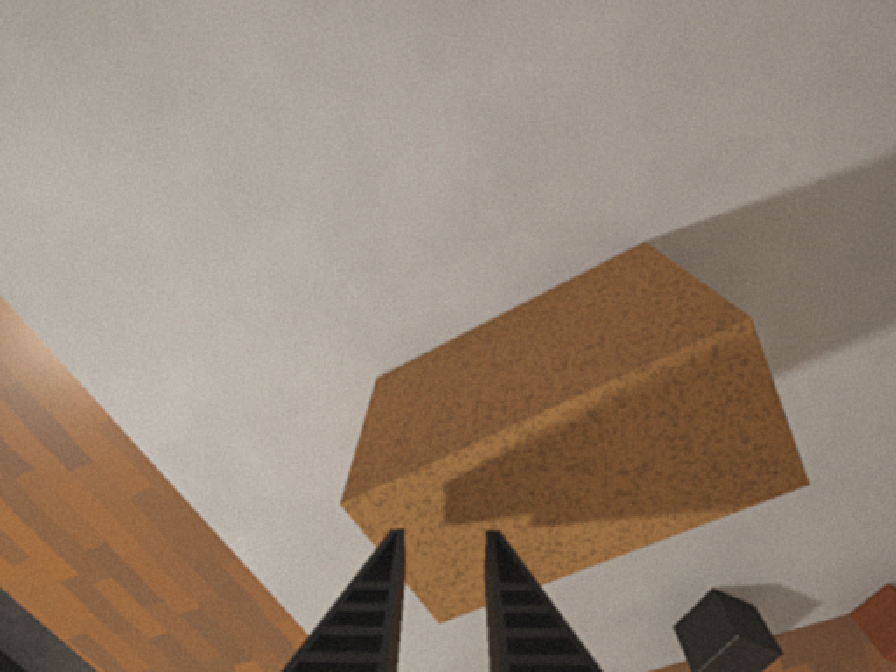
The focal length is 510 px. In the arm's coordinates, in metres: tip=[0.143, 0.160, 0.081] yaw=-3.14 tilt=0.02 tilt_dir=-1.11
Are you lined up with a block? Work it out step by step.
Block: pixel (725, 636)
Where the gripper would land: (445, 516)
Error right in the picture ≈ 0.135 m
Error up in the picture ≈ -0.121 m
Picture right, in the arm's axes = (cos(yaw), sin(yaw)) = (cos(-3.14), sin(-3.14)) = (-1.000, -0.002)
Picture up, in the arm's axes = (-sin(yaw), cos(yaw)) = (0.002, -1.000)
Move = error right × picture right + error up × picture up = 0.135 × (-1.000, -0.002) + (-0.121) × (0.002, -1.000) = (-0.135, 0.121) m
Goal = tip + move = (0.143, 0.160) + (-0.135, 0.121) = (0.008, 0.281) m
Distance to move = √((-0.135)² + 0.121²) = 0.181 m
Lined up (within 0.02 m)? 0.181 ≥ 0.02, so no
